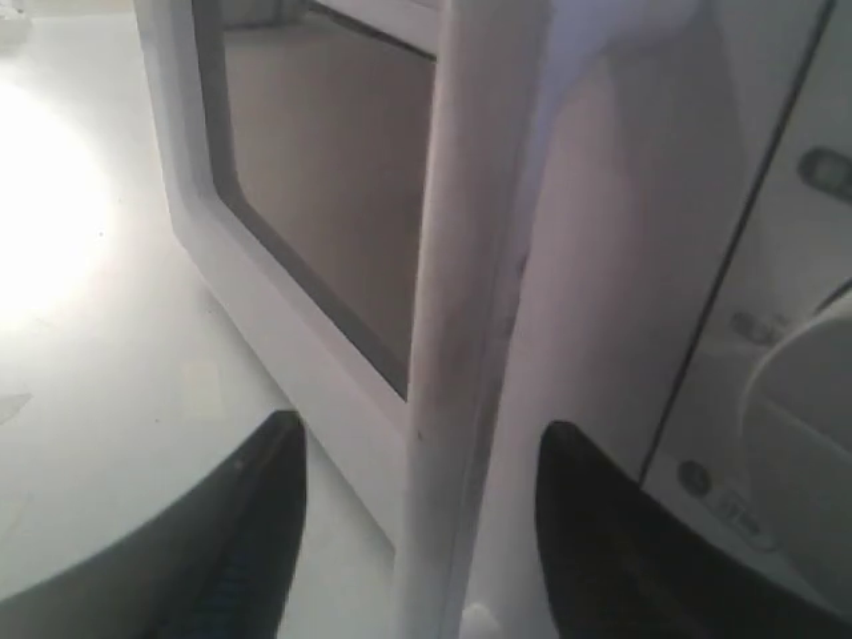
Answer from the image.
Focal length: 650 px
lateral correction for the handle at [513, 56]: right
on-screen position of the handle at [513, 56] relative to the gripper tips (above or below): above
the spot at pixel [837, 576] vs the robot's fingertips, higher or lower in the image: lower
